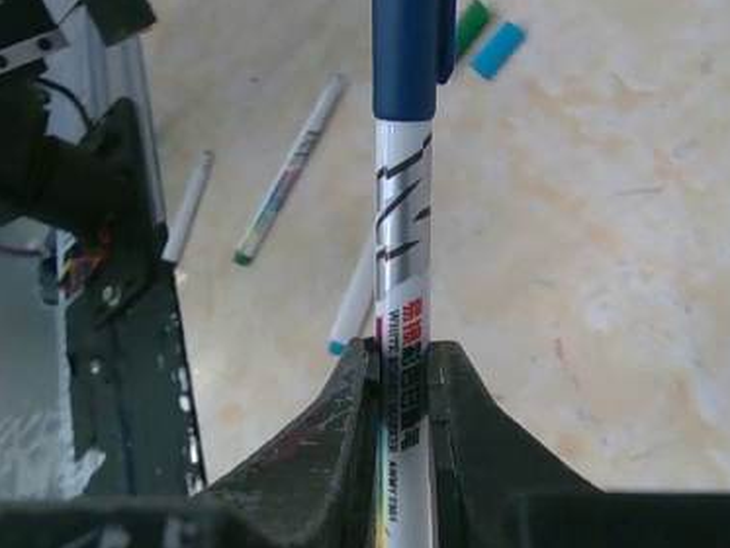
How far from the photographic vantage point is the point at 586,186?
1.088 feet

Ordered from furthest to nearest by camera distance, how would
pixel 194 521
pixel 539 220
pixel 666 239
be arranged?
pixel 539 220 > pixel 666 239 > pixel 194 521

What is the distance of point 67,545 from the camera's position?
0.112 feet

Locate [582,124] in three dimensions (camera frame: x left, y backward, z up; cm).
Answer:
(-10.0, -34.3, 6.9)

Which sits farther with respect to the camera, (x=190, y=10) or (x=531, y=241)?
(x=190, y=10)

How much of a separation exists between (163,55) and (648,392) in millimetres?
505

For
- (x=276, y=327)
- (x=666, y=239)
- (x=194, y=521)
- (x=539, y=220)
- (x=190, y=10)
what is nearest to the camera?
(x=194, y=521)

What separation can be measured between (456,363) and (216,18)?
53.9 cm

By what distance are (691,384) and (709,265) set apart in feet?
0.153

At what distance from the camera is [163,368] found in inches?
19.88

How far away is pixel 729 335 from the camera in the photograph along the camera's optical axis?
0.892 ft

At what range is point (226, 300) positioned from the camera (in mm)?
485

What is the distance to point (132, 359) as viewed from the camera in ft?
1.739

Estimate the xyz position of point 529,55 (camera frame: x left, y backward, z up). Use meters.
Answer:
(-0.083, -0.376, 0.110)

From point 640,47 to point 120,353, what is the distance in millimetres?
388

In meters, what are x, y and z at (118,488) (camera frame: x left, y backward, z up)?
(0.151, -0.490, -0.132)

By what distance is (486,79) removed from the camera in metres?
0.389

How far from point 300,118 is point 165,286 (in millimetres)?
148

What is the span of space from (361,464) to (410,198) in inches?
2.28

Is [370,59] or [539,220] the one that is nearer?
[539,220]

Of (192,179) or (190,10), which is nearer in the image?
(192,179)

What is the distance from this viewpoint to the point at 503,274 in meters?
0.348

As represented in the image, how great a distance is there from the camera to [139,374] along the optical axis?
51.8 centimetres
